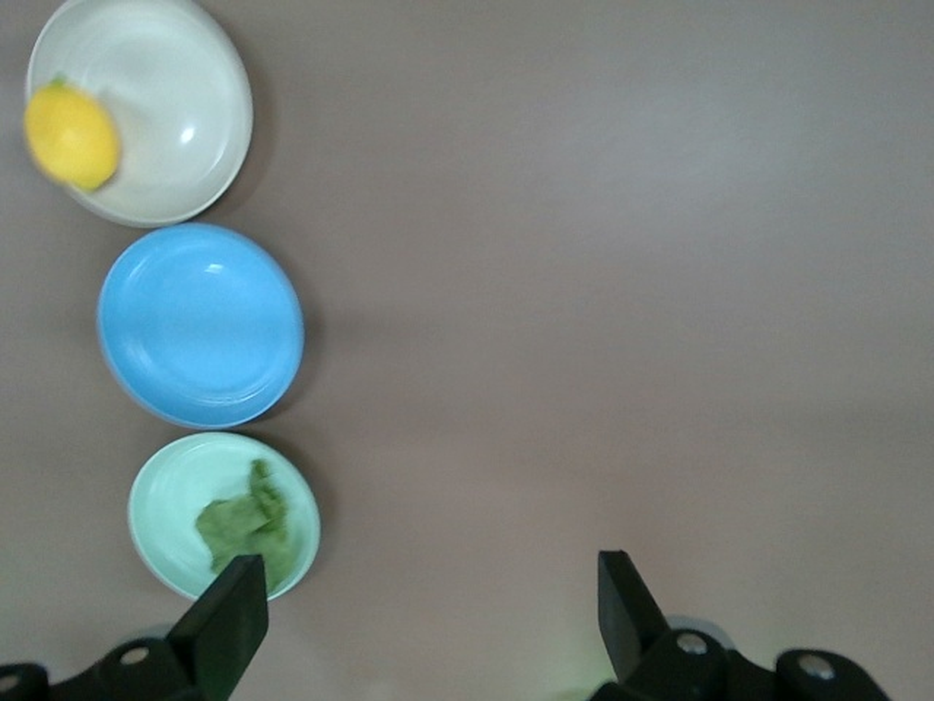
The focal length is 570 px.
[request] For the plate @ 199,313 to come late in a sideways sweep across the picture, which side should the sweep start on, right or left?
[a] left [b] right
[reply] b
[request] If you wanted to hide one of these under the other, which would go underneath, the plate @ 199,313 or the lemon?
[a] the plate [b] the lemon
[reply] b
[request] Sliding the plate @ 199,313 straight sideways out of the frame, which way is the longer trip, right or left?
[a] left [b] right
[reply] b
